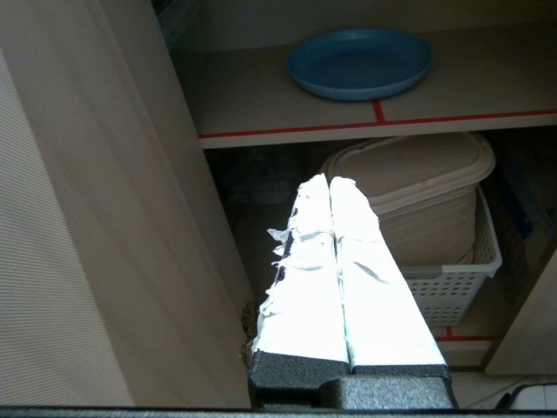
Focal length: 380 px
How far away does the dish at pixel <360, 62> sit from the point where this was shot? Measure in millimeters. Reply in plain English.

The depth of the dish at pixel <360, 62> is 542mm.

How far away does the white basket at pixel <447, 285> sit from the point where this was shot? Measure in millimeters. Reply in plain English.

The depth of the white basket at pixel <447, 285> is 556mm.

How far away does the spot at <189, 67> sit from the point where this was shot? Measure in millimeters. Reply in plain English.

The depth of the spot at <189, 67> is 595mm.

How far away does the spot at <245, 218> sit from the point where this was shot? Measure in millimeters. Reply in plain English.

The depth of the spot at <245, 218> is 930mm.

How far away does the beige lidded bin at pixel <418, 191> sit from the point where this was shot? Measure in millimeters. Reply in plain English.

The depth of the beige lidded bin at pixel <418, 191> is 482mm.

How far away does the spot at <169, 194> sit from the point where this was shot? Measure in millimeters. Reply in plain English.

The depth of the spot at <169, 194> is 357mm.

